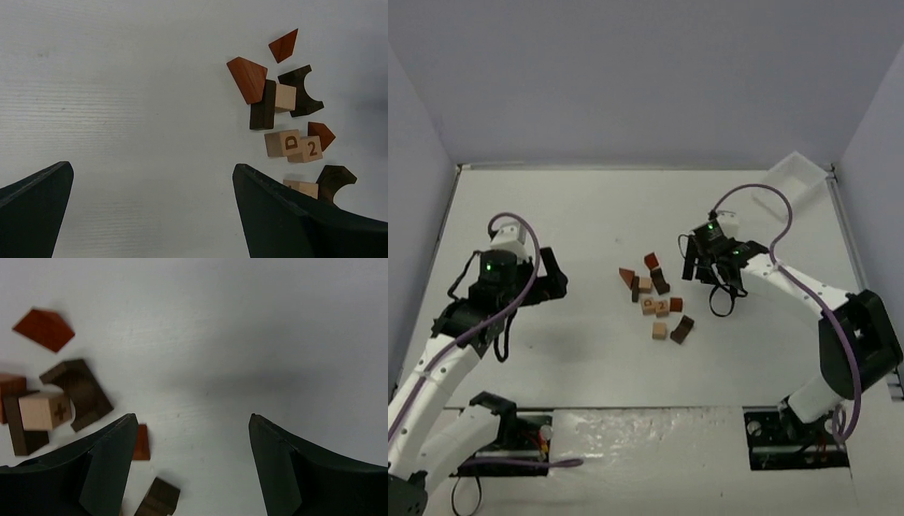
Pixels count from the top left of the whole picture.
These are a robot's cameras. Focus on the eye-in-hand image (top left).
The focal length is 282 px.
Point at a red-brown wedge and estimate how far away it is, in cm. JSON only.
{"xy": [248, 78], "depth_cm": 32.9}
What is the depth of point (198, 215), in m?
0.33
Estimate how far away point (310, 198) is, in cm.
9.5
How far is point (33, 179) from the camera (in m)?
0.12
